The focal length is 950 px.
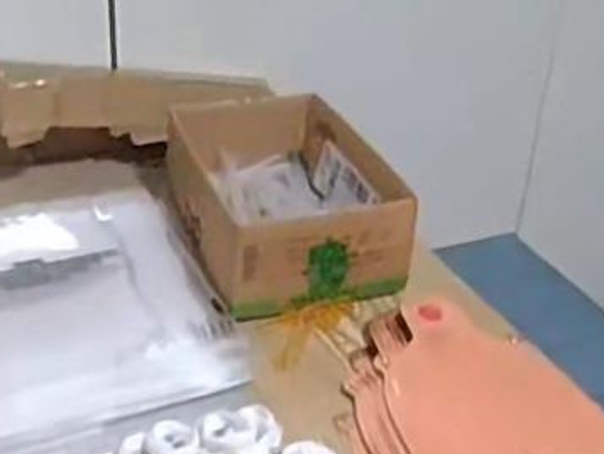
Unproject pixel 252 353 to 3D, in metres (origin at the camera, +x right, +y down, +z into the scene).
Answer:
(-0.030, 0.078, 0.593)

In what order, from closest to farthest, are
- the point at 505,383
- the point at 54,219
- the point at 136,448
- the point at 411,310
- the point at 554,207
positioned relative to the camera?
1. the point at 136,448
2. the point at 505,383
3. the point at 411,310
4. the point at 54,219
5. the point at 554,207

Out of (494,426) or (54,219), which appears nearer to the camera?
(494,426)

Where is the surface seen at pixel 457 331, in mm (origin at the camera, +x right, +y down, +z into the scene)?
(98, 65, 603)

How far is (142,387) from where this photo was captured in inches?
21.92

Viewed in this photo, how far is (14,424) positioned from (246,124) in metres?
0.314

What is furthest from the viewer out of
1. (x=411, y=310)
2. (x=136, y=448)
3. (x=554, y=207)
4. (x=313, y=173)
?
(x=554, y=207)

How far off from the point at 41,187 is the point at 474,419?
377 millimetres

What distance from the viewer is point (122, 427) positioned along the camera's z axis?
0.526 meters

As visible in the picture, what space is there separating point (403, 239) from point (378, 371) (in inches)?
3.68

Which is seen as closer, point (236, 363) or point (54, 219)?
point (236, 363)

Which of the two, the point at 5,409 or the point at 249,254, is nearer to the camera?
the point at 5,409

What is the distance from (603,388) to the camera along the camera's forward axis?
26.68 inches

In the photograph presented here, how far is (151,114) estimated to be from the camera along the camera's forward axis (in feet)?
2.464

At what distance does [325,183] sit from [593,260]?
1.099 meters

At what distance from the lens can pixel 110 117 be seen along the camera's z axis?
739mm

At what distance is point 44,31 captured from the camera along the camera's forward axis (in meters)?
0.775

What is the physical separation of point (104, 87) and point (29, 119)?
0.063 m

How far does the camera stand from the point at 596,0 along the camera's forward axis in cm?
150.3

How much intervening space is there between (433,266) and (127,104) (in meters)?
0.269

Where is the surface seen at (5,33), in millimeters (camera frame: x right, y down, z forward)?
(-241, -158, 770)

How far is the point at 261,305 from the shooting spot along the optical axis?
60.0cm

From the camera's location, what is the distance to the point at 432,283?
65.8 centimetres
